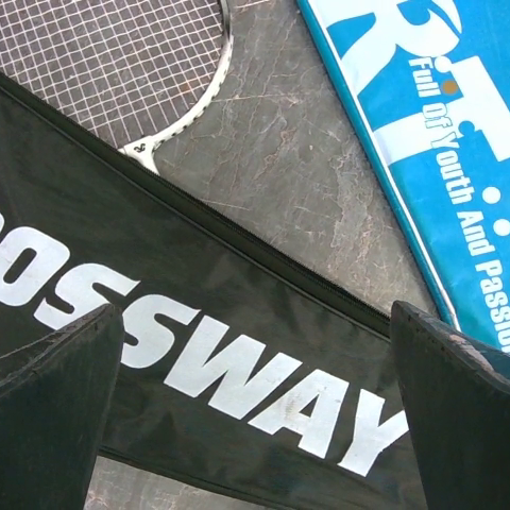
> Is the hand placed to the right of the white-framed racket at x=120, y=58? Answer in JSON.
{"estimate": true}
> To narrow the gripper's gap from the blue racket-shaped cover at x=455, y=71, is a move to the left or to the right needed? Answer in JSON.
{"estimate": "right"}
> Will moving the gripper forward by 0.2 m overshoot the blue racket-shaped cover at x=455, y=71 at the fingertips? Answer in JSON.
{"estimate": false}
